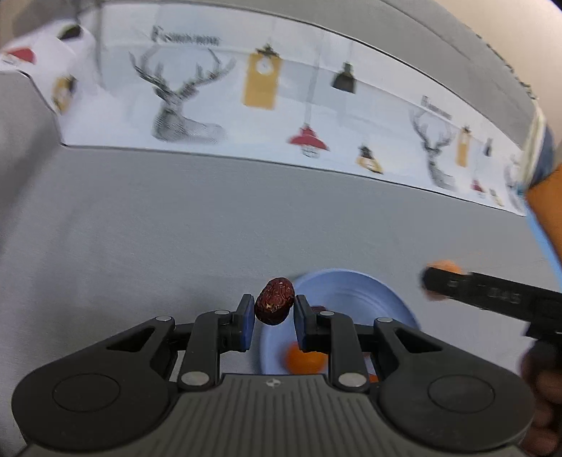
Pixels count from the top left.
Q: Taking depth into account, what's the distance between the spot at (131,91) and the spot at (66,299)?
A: 0.371 m
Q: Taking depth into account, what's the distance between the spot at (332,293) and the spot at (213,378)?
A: 0.244 m
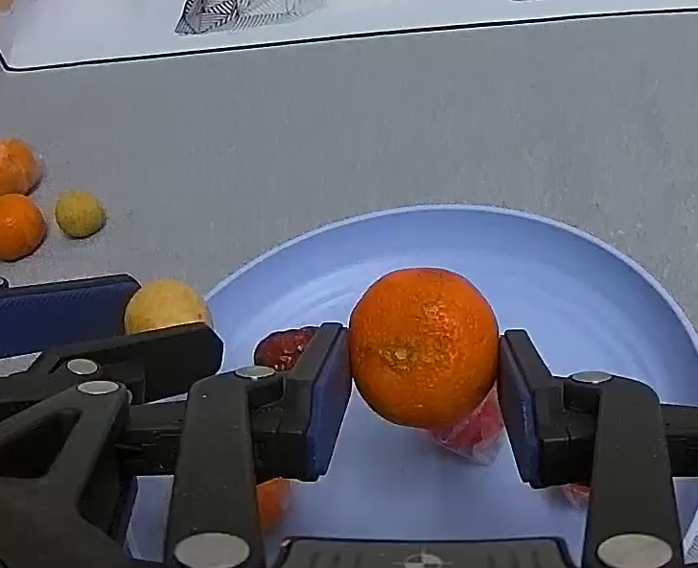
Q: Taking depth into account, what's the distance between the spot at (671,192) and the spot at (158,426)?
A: 0.274 m
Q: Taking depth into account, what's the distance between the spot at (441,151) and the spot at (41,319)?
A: 0.234 m
